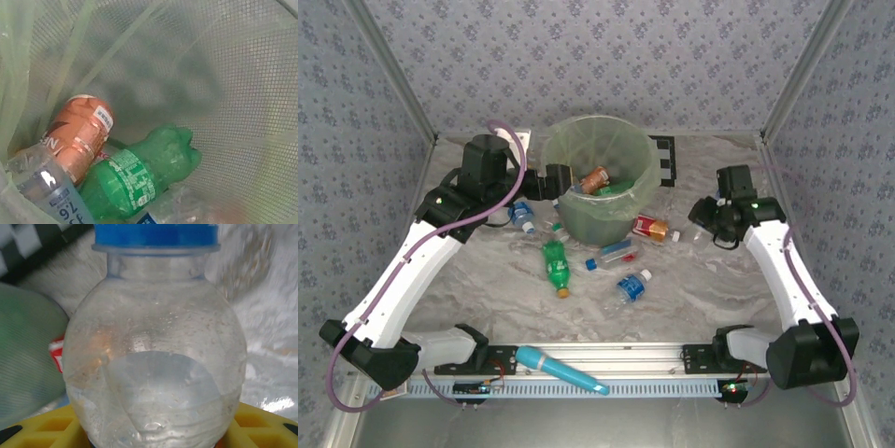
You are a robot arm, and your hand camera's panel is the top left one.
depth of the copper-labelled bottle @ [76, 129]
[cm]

Approx. 37.6 centimeters

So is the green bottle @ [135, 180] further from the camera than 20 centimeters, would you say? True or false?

True

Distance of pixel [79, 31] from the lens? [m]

Approx. 0.337 meters

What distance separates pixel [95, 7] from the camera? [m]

Approx. 0.324 meters

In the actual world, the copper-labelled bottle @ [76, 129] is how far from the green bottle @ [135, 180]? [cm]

Approx. 7.5 centimeters

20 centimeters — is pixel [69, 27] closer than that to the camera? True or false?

False

